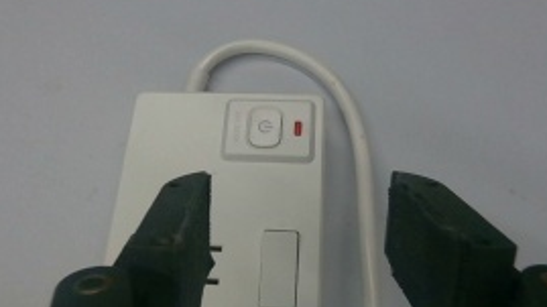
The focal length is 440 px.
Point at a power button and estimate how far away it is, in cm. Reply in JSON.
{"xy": [265, 116], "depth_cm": 18.6}
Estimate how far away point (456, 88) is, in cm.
21.1
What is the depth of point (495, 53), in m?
0.216
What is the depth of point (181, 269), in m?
0.073
